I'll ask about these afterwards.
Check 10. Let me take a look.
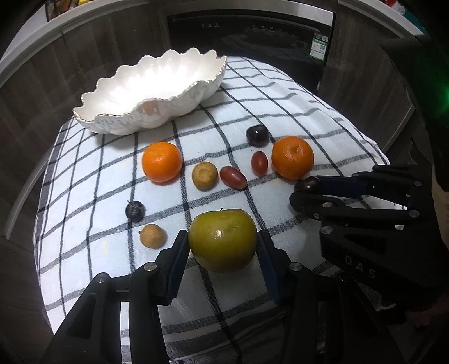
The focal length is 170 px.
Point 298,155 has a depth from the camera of 15.7 cm.
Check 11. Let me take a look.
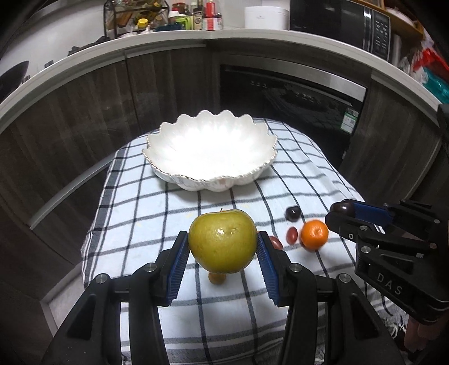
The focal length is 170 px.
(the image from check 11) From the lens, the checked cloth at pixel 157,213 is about 29.3 cm away.
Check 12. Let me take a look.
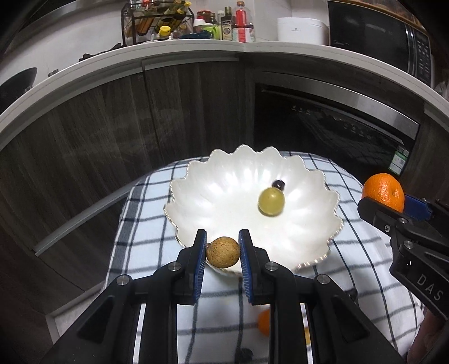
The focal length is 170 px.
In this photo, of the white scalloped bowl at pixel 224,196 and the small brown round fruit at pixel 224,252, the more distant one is the white scalloped bowl.
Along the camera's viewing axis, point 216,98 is 54.3 cm out.
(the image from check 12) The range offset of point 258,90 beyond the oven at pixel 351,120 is 19.6 cm.
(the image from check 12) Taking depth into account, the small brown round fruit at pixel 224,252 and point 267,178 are 28.5 cm apart.
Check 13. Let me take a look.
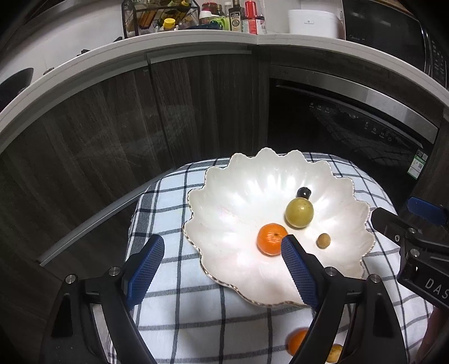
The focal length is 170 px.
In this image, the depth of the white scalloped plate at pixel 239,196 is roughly 31.4 cm.
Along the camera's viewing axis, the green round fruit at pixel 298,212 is 24.2 cm out.
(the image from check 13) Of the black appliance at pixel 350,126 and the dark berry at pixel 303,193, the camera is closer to the dark berry.
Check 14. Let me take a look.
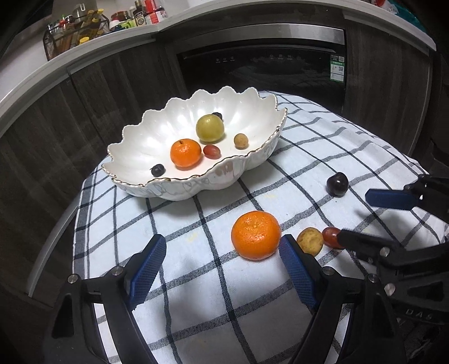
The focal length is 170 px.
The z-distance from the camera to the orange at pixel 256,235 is 13.4 cm.
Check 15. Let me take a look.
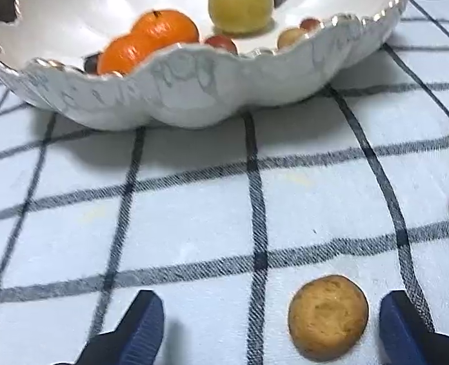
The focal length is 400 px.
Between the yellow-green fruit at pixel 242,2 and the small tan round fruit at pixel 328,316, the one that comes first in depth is the small tan round fruit.
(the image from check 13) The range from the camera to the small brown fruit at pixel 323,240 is 22.1 cm.
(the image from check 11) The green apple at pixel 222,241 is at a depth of 9.7 cm.
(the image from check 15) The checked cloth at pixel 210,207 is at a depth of 17.8 cm.
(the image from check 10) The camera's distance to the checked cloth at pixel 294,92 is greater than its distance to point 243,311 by 13.9 cm.
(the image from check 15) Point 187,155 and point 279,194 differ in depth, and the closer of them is point 279,194.
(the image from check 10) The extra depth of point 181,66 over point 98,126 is 13.1 cm.
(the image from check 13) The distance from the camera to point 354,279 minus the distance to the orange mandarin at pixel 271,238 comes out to -16.0 cm.
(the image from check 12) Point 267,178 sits 36.1 cm from the camera.
